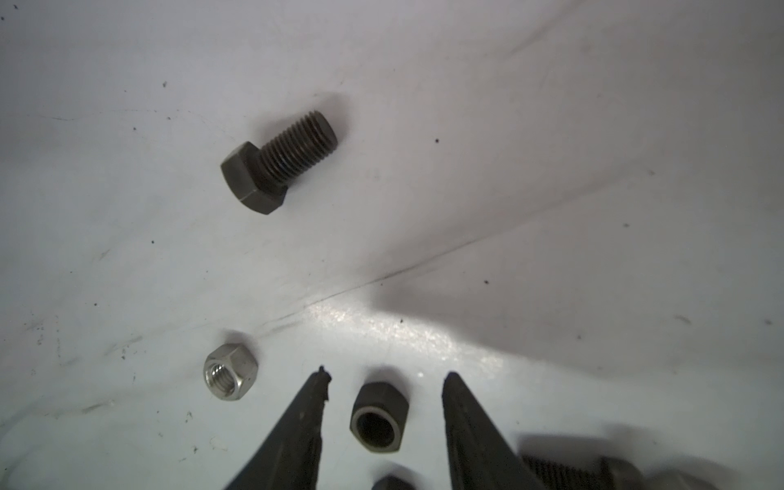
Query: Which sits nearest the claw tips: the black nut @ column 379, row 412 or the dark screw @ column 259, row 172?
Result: The black nut
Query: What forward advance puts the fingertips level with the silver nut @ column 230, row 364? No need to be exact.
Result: 3 centimetres
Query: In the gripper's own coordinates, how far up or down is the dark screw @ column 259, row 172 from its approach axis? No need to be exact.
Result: Up by 6 centimetres
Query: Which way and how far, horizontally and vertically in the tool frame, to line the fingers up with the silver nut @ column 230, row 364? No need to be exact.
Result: Left by 7 centimetres, down by 3 centimetres
